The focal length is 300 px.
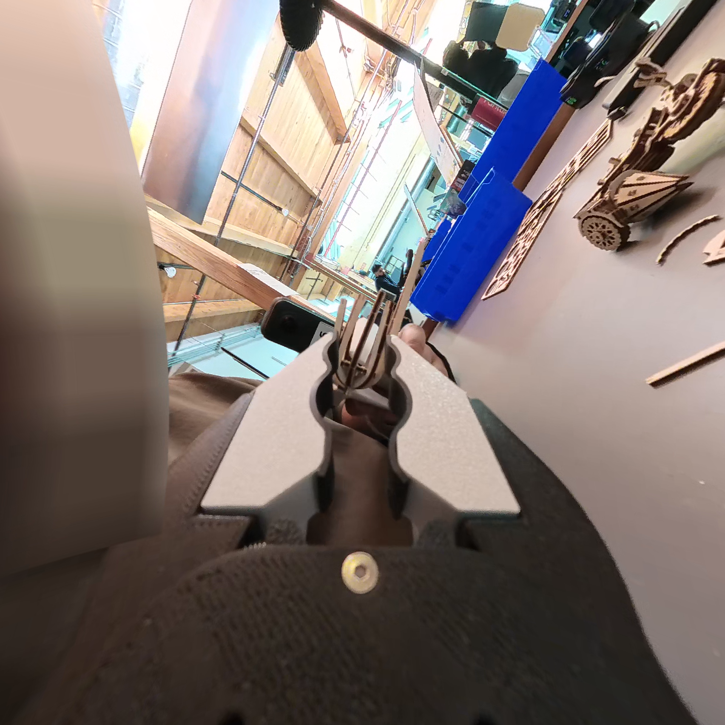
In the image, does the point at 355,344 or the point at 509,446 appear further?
the point at 355,344

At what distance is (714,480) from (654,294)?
12.4 centimetres

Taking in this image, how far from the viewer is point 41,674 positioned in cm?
13.7

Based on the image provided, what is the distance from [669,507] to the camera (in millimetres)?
121

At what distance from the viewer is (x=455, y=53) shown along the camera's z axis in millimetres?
2404

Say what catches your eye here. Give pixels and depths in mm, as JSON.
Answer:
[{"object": "wheeled wooden model", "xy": [627, 196], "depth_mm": 221}]

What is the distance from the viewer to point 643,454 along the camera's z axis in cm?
14.1

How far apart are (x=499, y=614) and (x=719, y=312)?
0.19m

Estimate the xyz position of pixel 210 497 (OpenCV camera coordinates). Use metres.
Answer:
(-0.033, 0.029, 0.065)

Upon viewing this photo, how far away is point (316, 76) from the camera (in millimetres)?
4335

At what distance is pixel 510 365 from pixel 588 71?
659 mm

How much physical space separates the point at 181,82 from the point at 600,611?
3.14 m

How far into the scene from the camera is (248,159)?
11.276 feet

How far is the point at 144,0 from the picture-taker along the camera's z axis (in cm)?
153.6

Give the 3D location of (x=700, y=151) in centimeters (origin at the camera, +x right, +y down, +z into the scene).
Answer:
(24.3, -15.1, 21.9)

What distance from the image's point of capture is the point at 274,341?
0.30 metres

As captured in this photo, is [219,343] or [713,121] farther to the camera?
[219,343]

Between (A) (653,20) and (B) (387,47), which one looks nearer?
(A) (653,20)
